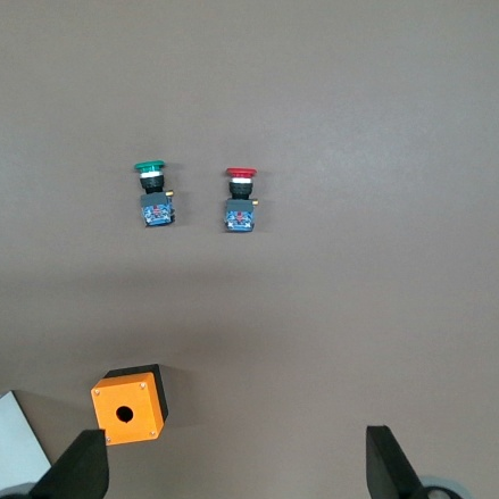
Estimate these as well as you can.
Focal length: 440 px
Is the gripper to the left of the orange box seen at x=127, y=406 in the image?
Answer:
no
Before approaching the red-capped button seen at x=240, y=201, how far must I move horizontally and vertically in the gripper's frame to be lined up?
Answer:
1.8 centimetres left, 10.5 centimetres up
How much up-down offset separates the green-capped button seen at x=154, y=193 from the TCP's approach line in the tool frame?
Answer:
11.5 centimetres up
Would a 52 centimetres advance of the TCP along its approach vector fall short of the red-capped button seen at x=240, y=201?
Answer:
no
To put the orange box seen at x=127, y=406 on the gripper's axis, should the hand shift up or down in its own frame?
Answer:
down
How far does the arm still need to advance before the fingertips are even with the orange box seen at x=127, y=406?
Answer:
about 37.3 centimetres
